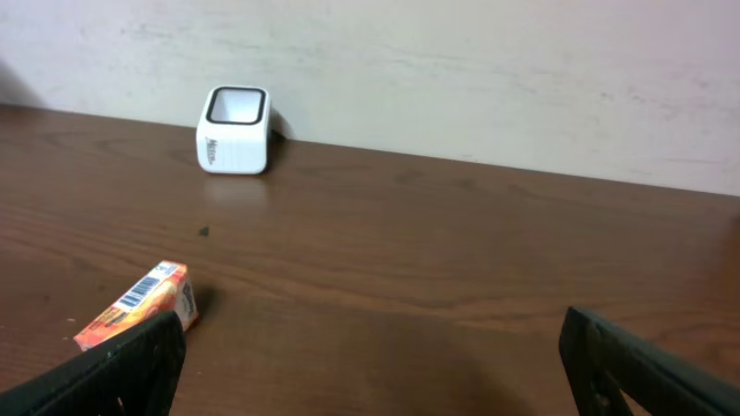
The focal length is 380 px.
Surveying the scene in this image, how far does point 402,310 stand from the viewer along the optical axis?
319 mm

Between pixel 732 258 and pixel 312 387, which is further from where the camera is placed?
pixel 732 258

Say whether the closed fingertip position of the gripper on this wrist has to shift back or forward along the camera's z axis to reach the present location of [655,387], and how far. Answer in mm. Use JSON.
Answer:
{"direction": "back", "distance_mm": 31}

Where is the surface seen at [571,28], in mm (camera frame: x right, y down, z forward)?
(261, -227, 474)

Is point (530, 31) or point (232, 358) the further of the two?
point (530, 31)

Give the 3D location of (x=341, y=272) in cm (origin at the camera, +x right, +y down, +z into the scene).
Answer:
(-2.4, 6.2, 35.4)

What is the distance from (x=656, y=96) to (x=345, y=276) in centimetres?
48.7

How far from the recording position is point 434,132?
1.858 ft

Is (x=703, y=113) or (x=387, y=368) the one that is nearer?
(x=387, y=368)

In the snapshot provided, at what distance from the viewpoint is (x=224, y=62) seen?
1.824 feet

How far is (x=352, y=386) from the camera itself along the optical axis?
257mm

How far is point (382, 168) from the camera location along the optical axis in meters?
0.546

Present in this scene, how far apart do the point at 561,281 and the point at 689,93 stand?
1.152 feet

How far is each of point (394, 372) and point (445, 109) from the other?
394 mm

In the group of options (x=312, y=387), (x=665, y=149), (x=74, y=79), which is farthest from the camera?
(x=74, y=79)

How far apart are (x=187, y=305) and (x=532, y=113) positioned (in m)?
0.495

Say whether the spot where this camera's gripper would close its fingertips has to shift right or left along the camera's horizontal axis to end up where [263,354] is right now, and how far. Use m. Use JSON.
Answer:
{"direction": "left", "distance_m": 0.075}

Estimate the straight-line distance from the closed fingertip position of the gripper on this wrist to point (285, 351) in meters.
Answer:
0.205

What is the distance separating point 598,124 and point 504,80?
0.151 metres

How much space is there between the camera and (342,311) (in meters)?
0.313

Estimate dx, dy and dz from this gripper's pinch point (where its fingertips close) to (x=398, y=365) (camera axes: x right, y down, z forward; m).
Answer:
(0.023, 0.082, 0.179)

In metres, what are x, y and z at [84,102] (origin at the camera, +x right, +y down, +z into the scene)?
(-0.470, -0.174, 0.620)

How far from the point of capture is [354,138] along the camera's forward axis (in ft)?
1.935

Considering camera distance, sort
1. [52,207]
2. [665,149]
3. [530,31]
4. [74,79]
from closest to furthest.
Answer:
[52,207] < [530,31] < [665,149] < [74,79]

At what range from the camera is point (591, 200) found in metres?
0.512

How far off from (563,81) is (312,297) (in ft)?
1.446

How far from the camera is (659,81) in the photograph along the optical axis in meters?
0.491
